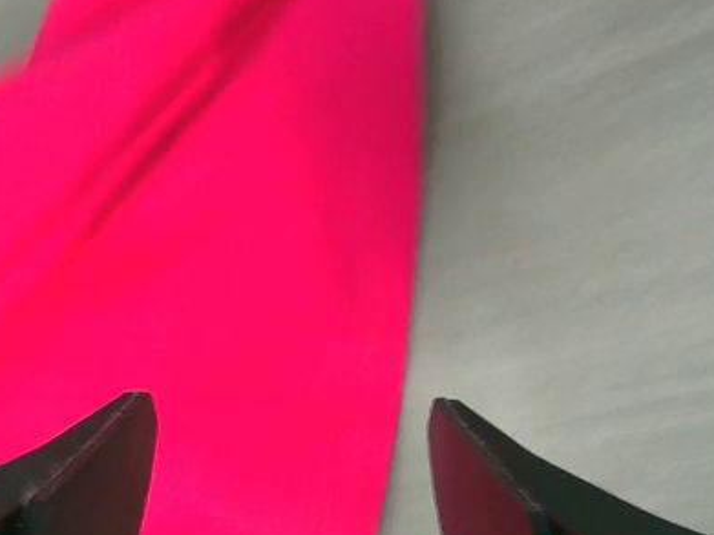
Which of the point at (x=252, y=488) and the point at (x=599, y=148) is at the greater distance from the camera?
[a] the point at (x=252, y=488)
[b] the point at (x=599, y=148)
a
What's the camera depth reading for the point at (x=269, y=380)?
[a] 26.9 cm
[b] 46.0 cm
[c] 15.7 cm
a
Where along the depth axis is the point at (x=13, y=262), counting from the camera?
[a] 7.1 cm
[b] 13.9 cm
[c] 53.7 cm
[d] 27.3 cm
d
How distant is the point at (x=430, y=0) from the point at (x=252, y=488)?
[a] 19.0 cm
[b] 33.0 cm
a
